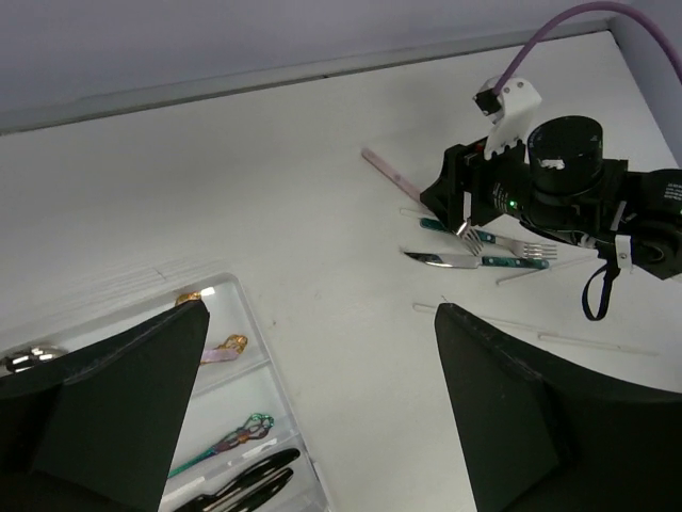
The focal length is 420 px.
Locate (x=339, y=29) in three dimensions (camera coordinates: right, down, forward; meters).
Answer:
(0.003, -0.289, 0.513)

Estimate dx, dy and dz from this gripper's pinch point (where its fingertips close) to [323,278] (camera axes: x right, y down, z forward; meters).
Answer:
(-0.011, 0.003, 0.352)

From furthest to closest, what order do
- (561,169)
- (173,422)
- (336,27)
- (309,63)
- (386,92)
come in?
(386,92) > (309,63) > (336,27) > (561,169) > (173,422)

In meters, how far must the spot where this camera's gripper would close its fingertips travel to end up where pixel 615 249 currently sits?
0.31

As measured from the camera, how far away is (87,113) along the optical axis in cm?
45.8

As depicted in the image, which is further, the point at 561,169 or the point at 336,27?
the point at 336,27

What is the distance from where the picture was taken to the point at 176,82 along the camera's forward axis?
48.8 cm

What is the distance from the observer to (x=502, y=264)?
0.59 meters

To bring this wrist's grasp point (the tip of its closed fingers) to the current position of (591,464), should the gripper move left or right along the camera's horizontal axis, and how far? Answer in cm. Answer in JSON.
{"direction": "right", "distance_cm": 4.4}

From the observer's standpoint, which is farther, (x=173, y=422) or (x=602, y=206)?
(x=602, y=206)

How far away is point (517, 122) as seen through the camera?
0.42 metres

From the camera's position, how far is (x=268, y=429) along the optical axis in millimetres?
439

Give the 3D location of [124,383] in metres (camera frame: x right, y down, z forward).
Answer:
(-0.048, 0.027, 0.093)

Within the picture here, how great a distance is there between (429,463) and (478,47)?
0.62m

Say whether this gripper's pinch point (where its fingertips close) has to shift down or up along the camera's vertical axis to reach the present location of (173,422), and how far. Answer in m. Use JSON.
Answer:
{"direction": "down", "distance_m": 0.030}

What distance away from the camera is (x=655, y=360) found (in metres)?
0.64

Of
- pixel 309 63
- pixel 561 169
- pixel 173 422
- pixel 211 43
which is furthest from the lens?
pixel 309 63

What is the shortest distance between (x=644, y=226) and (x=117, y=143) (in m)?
0.52

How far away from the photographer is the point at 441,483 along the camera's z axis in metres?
0.49

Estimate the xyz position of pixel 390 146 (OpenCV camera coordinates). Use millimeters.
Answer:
(74, -159, 572)

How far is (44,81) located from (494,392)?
50.3 centimetres

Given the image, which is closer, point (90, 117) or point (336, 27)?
point (90, 117)

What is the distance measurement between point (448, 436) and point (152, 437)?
18.49 inches

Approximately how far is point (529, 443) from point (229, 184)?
1.508ft

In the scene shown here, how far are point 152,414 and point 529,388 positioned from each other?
90 mm

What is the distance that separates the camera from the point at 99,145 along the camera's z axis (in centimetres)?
45.4

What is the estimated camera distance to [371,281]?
0.52 metres
